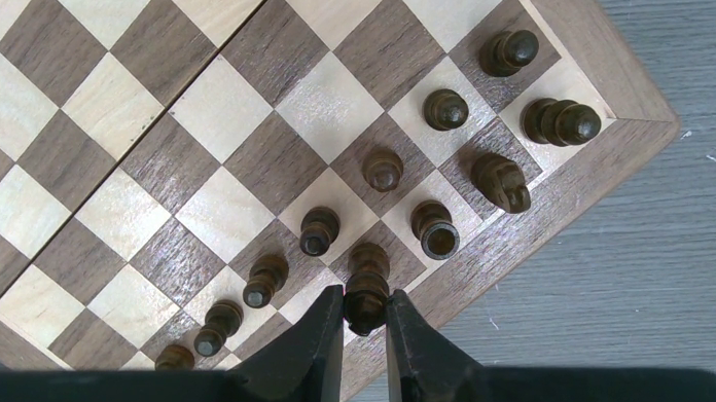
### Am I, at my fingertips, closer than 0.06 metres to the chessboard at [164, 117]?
nope

